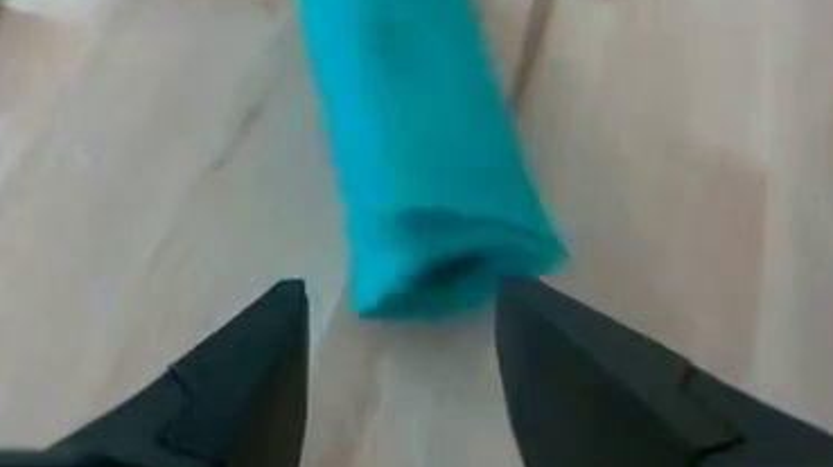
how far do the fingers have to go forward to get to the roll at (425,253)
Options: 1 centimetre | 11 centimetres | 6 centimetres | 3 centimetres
3 centimetres
